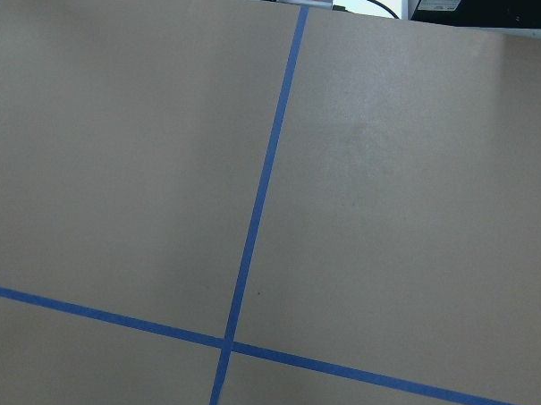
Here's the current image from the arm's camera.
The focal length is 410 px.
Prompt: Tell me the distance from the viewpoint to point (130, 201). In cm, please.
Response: About 46.4 centimetres.

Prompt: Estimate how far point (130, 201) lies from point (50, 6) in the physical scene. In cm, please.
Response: They're about 28.4 centimetres apart.

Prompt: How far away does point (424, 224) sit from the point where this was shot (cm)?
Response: 43.9 centimetres, roughly.

